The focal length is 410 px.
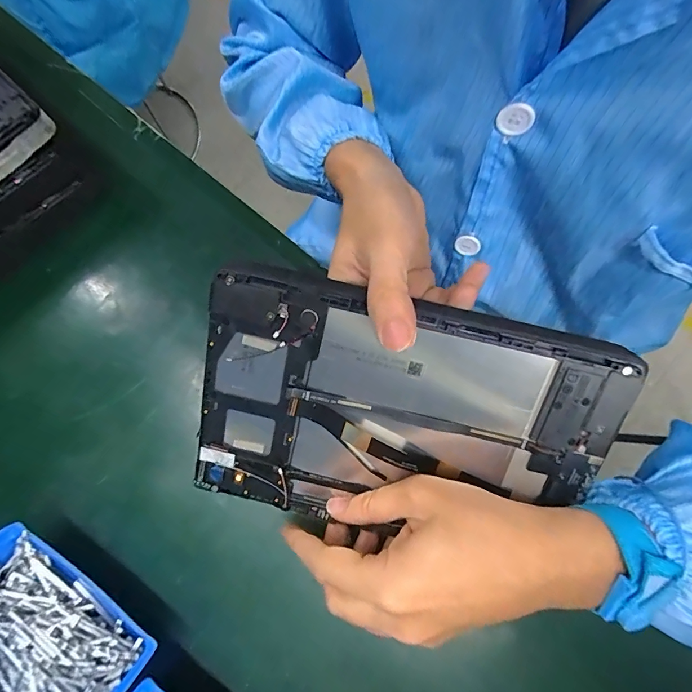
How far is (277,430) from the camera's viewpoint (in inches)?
10.27

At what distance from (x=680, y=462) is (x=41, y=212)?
0.47 metres

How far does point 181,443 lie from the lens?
12.20 inches

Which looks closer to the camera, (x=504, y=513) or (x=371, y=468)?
(x=504, y=513)

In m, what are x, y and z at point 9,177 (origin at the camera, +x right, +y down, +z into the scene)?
(-0.239, -0.120, 0.293)

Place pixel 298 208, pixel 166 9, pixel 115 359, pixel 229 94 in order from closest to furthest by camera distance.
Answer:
pixel 115 359 < pixel 229 94 < pixel 166 9 < pixel 298 208

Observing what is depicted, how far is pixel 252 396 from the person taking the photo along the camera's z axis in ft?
0.84

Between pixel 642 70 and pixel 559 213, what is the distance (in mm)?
86

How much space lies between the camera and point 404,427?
0.833ft

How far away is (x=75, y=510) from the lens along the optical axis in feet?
1.00

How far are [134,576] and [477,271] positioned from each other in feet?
1.03

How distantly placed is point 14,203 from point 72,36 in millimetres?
594

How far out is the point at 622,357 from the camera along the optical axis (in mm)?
223

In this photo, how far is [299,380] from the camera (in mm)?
247

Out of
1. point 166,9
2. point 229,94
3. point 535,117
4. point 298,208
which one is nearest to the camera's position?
point 535,117

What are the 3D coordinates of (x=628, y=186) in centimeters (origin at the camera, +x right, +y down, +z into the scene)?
(15.1, -8.6, 22.1)

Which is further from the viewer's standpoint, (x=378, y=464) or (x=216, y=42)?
(x=216, y=42)

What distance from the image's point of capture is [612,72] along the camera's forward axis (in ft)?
0.64

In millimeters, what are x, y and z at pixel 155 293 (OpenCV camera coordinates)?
(-154, -43, 333)

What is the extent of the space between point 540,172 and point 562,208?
28mm

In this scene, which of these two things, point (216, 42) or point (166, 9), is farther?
point (216, 42)

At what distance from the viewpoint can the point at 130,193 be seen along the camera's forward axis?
0.35 m

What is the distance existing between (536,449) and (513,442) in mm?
13
